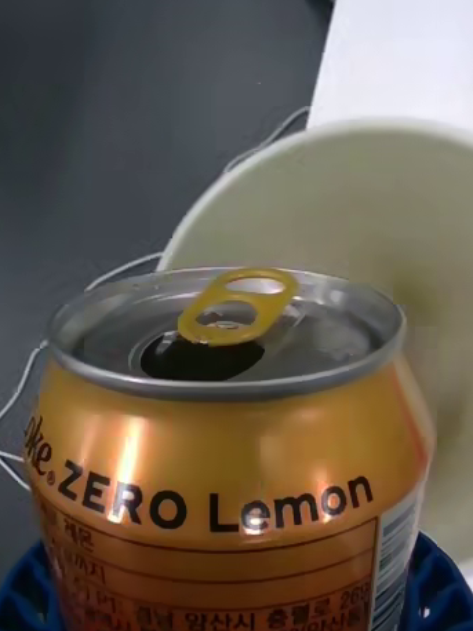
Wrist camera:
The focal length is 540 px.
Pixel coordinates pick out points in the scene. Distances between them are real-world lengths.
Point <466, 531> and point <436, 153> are 17.3 cm apart.
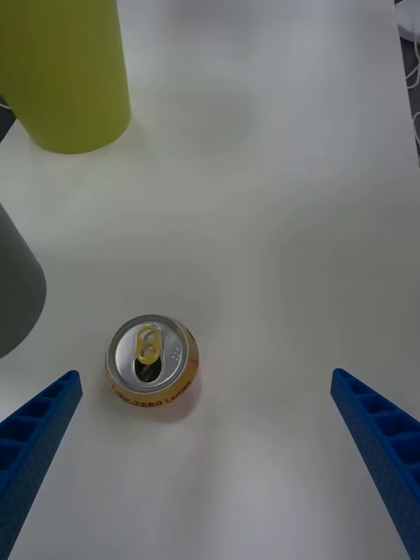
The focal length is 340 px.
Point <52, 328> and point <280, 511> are 28.1 cm apart.
